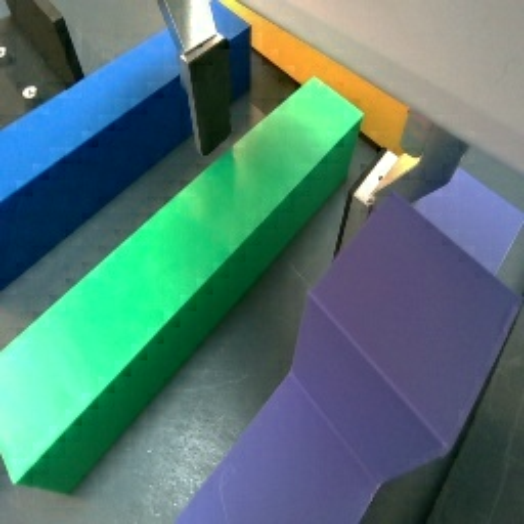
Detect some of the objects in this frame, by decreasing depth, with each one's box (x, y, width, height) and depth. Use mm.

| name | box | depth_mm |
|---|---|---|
| blue rectangular block | [0, 2, 250, 287] | 165 |
| green rectangular block | [0, 80, 362, 411] | 117 |
| purple plastic bridge | [178, 196, 342, 328] | 57 |

